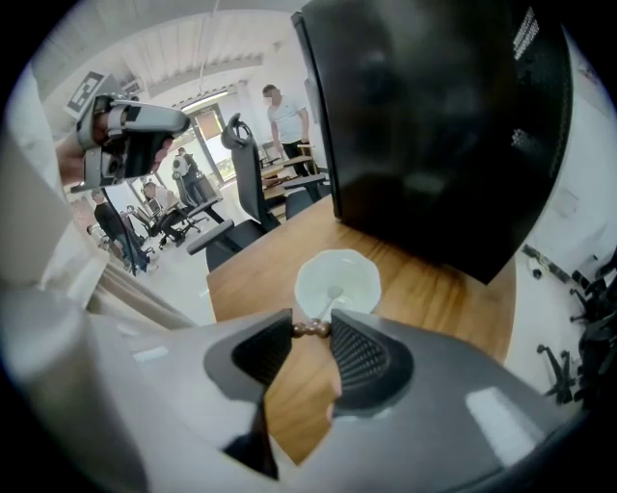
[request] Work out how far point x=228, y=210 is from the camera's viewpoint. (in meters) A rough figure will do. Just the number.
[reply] 2.8
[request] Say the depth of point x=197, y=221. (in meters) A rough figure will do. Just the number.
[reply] 2.7
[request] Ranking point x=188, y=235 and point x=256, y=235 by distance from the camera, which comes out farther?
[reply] point x=188, y=235
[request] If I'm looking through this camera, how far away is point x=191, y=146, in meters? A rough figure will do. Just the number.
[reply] 3.2
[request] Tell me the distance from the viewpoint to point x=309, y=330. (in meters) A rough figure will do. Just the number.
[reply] 0.1
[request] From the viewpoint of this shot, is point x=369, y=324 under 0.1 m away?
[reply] Yes.
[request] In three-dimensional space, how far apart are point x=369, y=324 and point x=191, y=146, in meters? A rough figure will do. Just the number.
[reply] 5.7
